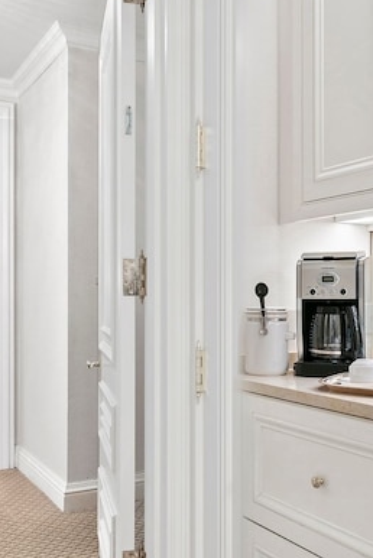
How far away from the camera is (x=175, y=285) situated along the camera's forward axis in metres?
1.97

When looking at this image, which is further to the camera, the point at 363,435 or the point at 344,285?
the point at 344,285

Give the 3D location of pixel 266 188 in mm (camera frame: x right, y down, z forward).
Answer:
(246, -270, 2141)

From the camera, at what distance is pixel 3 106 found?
4782 millimetres

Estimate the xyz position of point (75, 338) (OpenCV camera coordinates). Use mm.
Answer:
(-576, 323, 3823)

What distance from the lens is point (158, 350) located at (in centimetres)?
200

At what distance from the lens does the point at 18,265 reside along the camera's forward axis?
4.74 meters

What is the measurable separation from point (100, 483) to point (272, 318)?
1236 mm

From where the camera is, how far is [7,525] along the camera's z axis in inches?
140

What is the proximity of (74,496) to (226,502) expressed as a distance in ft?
6.70

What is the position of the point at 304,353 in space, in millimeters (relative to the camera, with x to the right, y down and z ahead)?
(341, 215, 2012)

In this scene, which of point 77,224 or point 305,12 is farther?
point 77,224

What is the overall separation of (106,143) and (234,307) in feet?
3.34

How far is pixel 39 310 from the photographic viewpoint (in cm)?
429

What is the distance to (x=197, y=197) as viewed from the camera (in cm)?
198

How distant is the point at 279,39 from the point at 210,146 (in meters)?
0.47

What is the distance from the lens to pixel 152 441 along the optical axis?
6.65 feet

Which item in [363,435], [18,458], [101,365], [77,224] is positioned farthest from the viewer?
[18,458]

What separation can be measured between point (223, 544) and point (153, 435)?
0.35m

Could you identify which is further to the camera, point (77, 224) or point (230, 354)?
point (77, 224)

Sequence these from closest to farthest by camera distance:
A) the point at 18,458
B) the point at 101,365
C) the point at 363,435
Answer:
1. the point at 363,435
2. the point at 101,365
3. the point at 18,458

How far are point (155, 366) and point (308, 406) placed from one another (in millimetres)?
515

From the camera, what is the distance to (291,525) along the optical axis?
1.73 m
